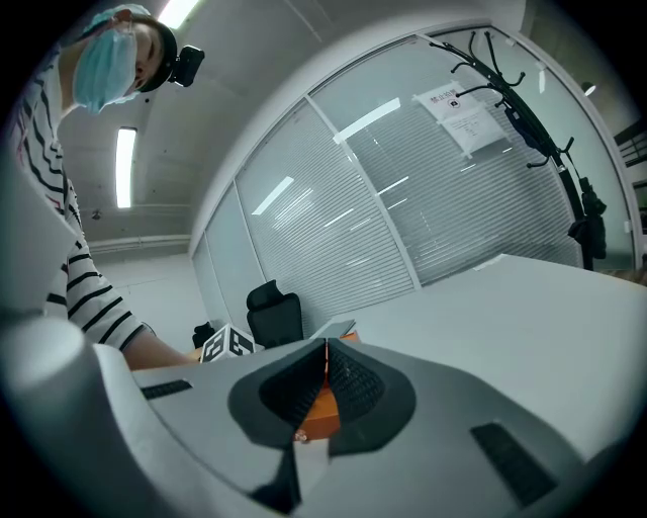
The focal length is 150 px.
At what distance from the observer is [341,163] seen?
848 millimetres

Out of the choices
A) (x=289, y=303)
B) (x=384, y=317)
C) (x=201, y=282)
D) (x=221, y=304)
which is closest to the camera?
(x=384, y=317)

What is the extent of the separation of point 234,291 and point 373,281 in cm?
162.3

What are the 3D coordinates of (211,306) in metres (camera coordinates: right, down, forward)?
(-1.948, 0.760, 2.213)

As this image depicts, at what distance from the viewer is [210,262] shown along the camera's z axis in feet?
6.456

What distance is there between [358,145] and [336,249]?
65.8 cm

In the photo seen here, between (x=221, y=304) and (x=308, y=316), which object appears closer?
(x=308, y=316)

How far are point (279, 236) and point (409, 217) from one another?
3.021ft

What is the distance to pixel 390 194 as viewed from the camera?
2.444 feet

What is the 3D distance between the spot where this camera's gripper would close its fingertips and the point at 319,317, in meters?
1.032

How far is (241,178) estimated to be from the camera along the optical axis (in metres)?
1.378

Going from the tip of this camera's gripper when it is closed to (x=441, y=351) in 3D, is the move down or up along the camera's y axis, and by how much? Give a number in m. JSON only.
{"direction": "down", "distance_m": 0.144}

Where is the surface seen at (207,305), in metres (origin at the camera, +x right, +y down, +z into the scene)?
(-2.161, 0.796, 2.345)

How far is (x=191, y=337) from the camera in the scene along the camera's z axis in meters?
2.146

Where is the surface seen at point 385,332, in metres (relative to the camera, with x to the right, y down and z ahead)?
(0.206, 0.243, 0.479)

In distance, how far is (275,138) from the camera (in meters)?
1.093

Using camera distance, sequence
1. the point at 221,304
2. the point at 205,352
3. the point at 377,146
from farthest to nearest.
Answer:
1. the point at 221,304
2. the point at 377,146
3. the point at 205,352

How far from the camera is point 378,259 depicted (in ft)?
2.692

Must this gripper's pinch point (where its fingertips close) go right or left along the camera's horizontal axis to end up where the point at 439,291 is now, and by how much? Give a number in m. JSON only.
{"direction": "right", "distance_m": 0.488}

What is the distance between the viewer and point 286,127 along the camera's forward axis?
3.362 ft

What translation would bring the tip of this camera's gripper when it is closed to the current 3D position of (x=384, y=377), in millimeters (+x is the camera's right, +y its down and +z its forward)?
(33, -1, -50)

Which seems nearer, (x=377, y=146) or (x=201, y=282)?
(x=377, y=146)

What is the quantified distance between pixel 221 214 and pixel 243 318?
1.291 m

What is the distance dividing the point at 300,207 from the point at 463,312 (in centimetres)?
104.1

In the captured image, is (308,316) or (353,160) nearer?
(353,160)

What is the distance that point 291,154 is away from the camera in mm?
1025

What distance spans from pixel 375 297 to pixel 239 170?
1.759 m
